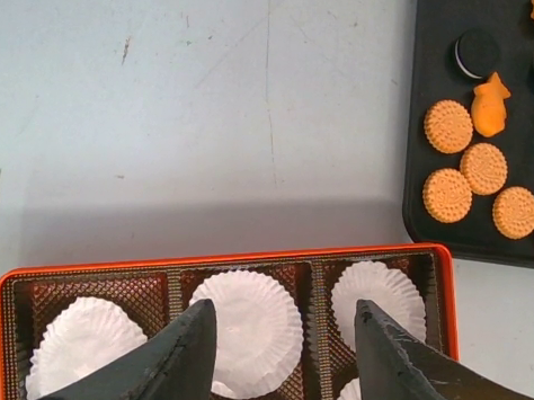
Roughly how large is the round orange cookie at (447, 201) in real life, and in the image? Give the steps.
Real span ~ 4.8 cm
Edge pixels: (447, 169), (447, 222)
Apparent span = 222 - 169 = 53 px
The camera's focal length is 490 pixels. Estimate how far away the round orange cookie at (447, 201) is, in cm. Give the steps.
Depth = focal length * real span / apparent span = 490 * 4.8 / 53 = 44.4 cm
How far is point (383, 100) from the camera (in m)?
0.43
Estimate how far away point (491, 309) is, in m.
0.45
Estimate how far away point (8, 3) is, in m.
0.35
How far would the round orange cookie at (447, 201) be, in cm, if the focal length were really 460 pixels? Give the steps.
Depth = focal length * real span / apparent span = 460 * 4.8 / 53 = 41.7 cm
